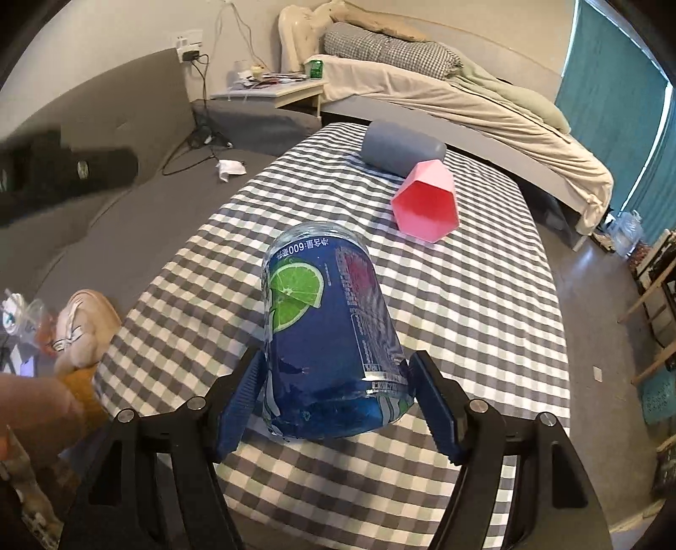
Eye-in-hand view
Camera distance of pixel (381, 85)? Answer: The scene depth at pixel (381, 85) is 1.097 m.
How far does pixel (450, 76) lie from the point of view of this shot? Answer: Seen from the camera, pixel (450, 76) lies at a depth of 1.160 m.
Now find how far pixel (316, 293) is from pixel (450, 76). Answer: Taking depth into account, pixel (450, 76) and pixel (316, 293) are 1.850 m apart.
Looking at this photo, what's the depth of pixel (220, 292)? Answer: The distance between the camera and pixel (220, 292) comes out to 0.193 m.
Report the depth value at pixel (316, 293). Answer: Pixel (316, 293) sits 0.110 m from the camera.
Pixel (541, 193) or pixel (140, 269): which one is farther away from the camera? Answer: Between pixel (541, 193) and pixel (140, 269), the greater distance from the camera belongs to pixel (541, 193).
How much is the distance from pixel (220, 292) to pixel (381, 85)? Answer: Taking depth into account, pixel (220, 292) and pixel (381, 85) are 1.443 m apart.
